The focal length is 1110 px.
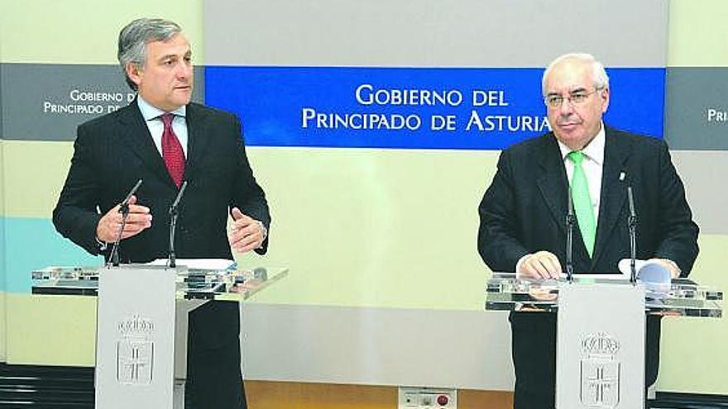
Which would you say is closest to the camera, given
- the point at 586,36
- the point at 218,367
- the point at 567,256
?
the point at 567,256

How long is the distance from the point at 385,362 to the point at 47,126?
6.26ft

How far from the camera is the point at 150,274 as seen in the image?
2.96 m

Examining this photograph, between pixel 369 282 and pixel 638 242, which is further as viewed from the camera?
pixel 369 282

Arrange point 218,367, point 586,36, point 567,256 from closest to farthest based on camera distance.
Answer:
point 567,256 < point 218,367 < point 586,36

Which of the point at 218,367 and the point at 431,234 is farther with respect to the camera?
the point at 431,234

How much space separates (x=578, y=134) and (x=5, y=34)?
9.56ft

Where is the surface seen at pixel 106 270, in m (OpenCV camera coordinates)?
(-0.70, 0.18, 2.99)

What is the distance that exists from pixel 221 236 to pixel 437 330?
4.89 feet

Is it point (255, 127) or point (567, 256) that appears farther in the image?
point (255, 127)

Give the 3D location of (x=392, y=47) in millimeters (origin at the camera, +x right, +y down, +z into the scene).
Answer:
(125, -689, 4855)

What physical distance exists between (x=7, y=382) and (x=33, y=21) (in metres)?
1.72

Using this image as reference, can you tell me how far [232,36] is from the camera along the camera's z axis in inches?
194

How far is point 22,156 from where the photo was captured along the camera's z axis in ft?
16.9

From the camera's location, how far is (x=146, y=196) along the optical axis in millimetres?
3633

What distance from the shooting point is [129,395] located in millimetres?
2951

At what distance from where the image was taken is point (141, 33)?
146 inches

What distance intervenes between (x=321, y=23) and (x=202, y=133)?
4.29ft

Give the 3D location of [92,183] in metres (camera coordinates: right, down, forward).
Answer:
(-0.91, -0.07, 3.72)

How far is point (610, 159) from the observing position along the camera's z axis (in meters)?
3.51

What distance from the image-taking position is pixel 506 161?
3629 mm

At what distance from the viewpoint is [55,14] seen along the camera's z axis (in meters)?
5.10

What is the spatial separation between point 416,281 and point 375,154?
596 millimetres
